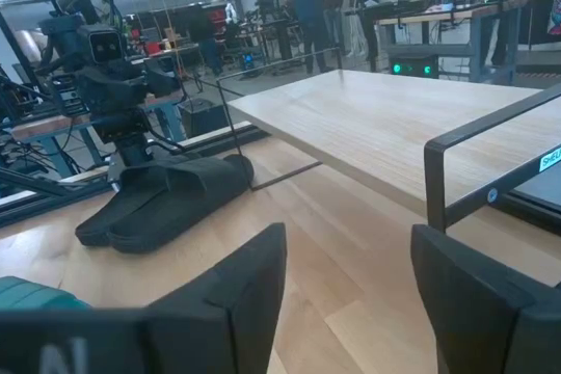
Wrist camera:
Query: Whether the textured black rubber slide @ x=206, y=181 is to the gripper's right.
Result: no
Query: Checking: how far is the textured black rubber slide @ x=206, y=181 from my camera right now in centimeters?
Result: about 49.4 centimetres
